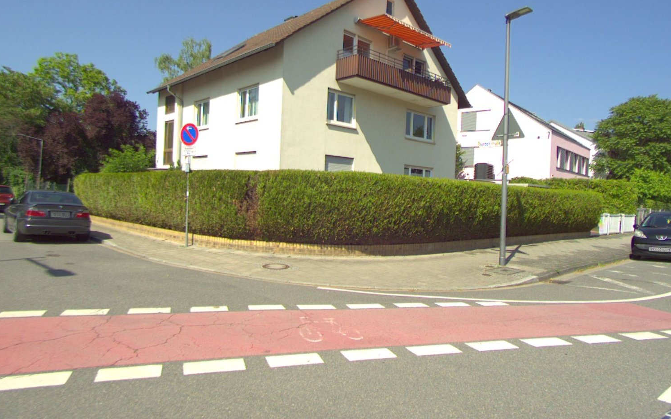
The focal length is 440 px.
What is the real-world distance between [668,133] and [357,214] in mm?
40225

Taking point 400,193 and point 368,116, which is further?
point 368,116

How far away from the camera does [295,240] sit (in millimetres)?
10602

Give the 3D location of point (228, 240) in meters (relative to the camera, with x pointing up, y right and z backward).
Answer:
(-0.73, -2.63, -10.92)

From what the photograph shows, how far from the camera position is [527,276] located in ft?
30.9

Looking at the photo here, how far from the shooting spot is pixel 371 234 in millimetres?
10536

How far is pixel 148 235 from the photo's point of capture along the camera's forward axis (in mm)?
13690

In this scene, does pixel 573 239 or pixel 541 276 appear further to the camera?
pixel 573 239

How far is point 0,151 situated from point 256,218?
38.9 metres

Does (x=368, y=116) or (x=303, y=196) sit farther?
(x=368, y=116)

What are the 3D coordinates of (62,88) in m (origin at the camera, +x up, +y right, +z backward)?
(11.49, -26.85, -42.66)

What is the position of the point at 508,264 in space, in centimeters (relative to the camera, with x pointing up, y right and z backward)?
(-125, 410, -1071)

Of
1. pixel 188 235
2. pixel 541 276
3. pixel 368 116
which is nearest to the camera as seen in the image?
pixel 541 276

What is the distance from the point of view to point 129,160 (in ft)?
80.6

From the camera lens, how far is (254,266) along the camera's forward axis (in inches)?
352

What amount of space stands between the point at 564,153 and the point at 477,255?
93.9ft

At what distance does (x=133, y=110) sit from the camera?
122ft

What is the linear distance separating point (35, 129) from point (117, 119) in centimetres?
588

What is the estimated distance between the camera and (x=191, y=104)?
23.1m

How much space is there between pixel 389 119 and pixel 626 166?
30563 millimetres

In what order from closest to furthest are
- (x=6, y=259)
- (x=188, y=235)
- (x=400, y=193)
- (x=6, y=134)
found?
1. (x=6, y=259)
2. (x=400, y=193)
3. (x=188, y=235)
4. (x=6, y=134)

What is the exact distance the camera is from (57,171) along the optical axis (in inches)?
1352

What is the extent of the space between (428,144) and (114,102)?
26.5 metres
